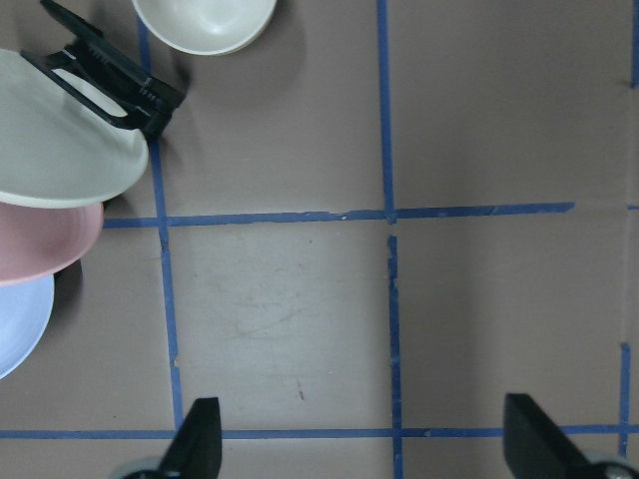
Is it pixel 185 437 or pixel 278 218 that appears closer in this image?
pixel 185 437

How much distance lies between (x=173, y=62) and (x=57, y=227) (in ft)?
0.646

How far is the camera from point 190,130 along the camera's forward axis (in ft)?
1.563

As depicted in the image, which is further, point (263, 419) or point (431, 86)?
point (263, 419)

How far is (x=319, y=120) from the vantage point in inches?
18.48

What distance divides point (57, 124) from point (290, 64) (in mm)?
226

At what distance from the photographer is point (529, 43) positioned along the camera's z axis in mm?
450

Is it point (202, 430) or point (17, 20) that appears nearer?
point (202, 430)

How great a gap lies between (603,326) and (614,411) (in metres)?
0.096

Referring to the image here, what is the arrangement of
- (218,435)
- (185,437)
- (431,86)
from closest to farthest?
(185,437) < (218,435) < (431,86)

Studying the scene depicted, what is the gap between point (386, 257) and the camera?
0.484 m

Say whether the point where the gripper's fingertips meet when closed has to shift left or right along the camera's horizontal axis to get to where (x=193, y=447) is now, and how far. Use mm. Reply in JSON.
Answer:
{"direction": "left", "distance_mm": 46}

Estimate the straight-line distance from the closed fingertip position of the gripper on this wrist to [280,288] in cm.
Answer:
33.8

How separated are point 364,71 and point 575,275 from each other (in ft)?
0.980

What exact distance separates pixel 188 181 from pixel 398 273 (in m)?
0.241

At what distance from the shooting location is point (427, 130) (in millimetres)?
466

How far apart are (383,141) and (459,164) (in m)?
0.080

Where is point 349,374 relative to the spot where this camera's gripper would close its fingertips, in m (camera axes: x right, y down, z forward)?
(0.018, 0.087, 0.341)

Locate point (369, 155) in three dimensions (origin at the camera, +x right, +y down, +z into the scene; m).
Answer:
(0.049, -0.088, 0.471)

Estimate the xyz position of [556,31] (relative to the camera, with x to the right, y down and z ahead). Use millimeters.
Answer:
(227, -204, 448)

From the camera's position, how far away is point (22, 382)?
521 mm

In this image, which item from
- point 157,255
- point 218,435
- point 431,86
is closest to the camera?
point 218,435

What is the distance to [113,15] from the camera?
0.466 metres

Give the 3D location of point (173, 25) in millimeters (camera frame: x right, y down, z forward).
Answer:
(-140, -203, 435)

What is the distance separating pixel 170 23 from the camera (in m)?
0.434

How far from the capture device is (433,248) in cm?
48.0

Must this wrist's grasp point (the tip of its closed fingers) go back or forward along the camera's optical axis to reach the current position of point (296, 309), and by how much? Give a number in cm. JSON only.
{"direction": "forward", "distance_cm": 33.5}
